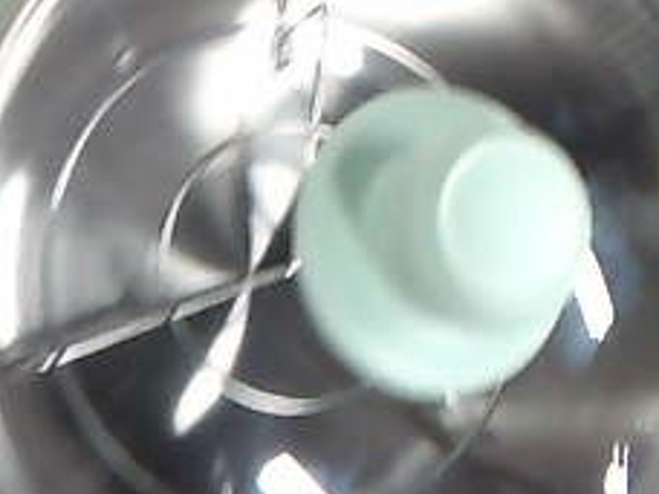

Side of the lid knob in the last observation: right.
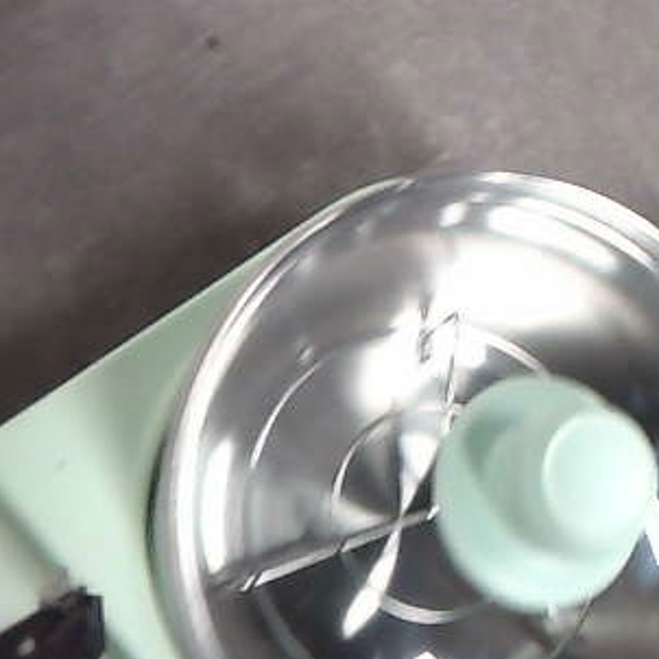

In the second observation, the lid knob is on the right.
